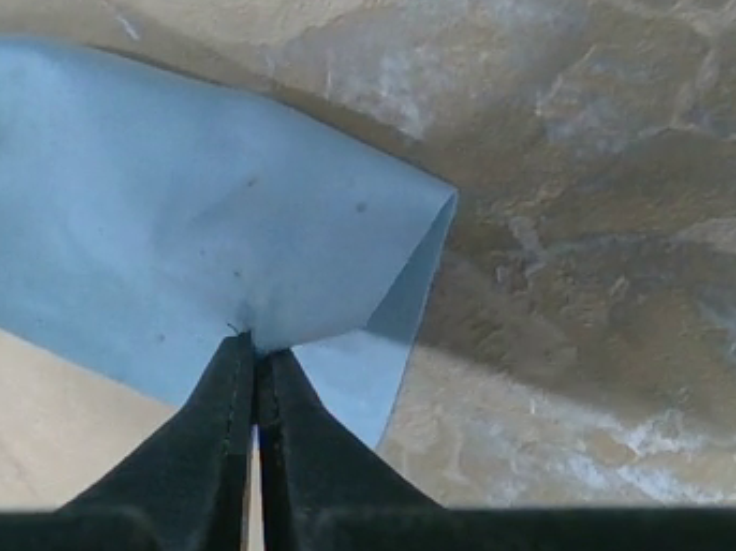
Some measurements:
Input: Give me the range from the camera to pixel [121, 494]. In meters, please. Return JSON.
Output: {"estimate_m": 0.077}
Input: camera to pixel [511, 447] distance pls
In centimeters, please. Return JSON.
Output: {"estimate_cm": 15.7}
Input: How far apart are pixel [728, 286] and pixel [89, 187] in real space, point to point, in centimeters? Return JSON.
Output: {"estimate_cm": 10.4}
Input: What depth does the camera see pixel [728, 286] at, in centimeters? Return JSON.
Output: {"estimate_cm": 12.6}
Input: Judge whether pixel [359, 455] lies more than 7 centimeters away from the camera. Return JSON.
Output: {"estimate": true}
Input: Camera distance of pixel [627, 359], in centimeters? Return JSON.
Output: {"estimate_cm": 13.9}
